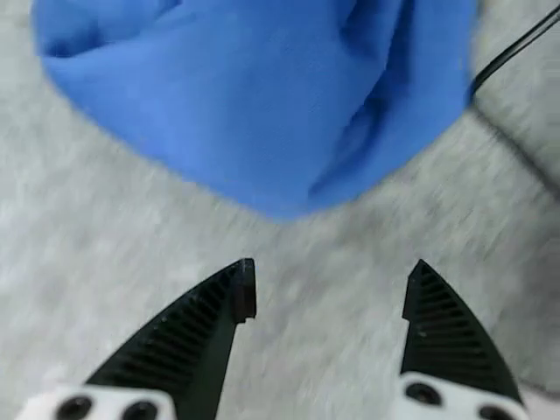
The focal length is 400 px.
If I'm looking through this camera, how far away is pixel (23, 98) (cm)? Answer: 18.5cm.
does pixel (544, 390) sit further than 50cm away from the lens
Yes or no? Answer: No.
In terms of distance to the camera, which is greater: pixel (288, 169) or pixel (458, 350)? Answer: Pixel (288, 169).
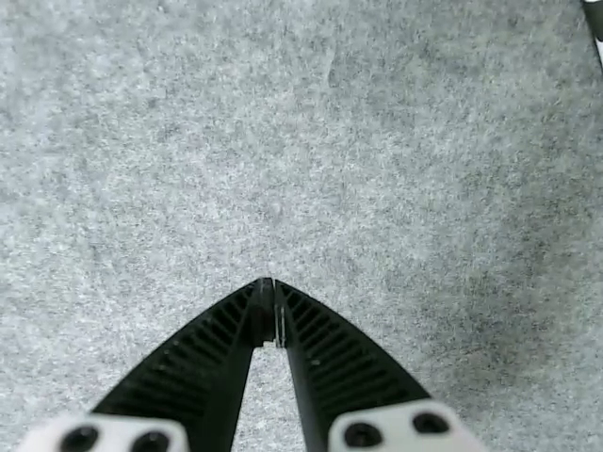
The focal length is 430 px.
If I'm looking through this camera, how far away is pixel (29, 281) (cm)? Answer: 22.6cm.
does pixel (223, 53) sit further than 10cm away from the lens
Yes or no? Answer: Yes.
